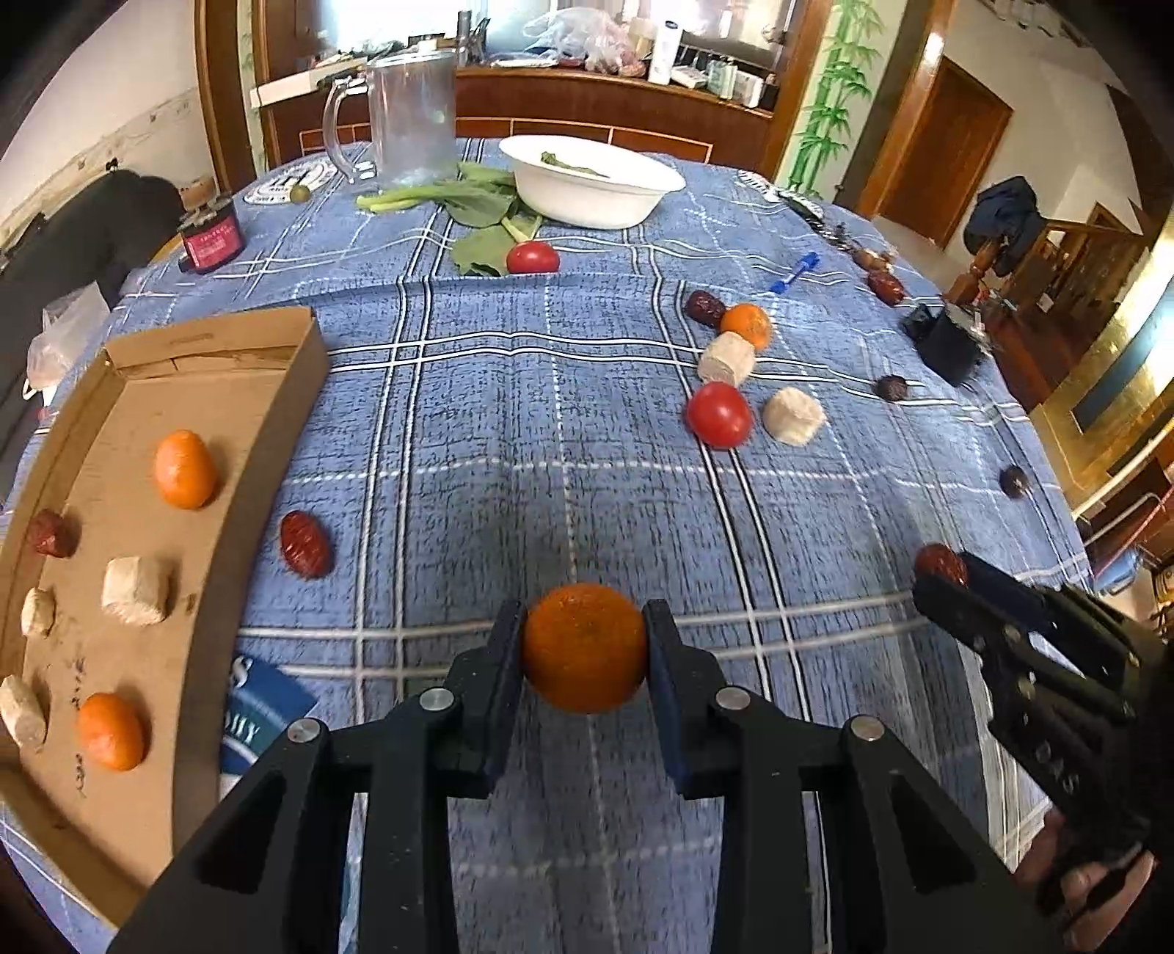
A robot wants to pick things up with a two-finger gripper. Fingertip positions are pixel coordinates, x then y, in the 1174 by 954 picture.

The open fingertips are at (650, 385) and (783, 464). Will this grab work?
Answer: Yes

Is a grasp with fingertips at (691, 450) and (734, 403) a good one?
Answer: Yes

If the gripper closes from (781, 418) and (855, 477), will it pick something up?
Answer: No

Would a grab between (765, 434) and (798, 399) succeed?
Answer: Yes

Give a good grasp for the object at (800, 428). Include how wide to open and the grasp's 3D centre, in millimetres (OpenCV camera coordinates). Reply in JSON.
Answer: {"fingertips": [[751, 392], [825, 450]], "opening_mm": 51, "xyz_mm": [109, -39, 221]}

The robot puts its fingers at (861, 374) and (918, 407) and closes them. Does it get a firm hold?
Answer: Yes

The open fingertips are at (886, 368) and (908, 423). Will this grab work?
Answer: Yes

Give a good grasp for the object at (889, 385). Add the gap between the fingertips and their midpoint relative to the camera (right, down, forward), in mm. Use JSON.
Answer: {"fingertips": [[883, 374], [899, 409]], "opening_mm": 35, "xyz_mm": [213, -72, 257]}

